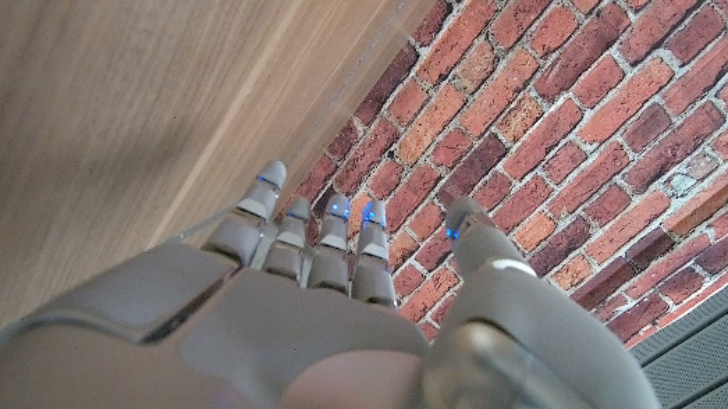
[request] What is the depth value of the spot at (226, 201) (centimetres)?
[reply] approx. 36.5 cm
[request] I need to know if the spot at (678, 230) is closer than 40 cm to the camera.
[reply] no
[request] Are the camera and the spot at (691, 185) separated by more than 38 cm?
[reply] yes
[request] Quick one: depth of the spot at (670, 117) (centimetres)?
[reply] approx. 62.7 cm
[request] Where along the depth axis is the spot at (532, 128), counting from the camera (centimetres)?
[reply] approx. 67.5 cm
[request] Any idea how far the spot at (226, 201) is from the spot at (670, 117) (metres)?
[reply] approx. 0.846 m
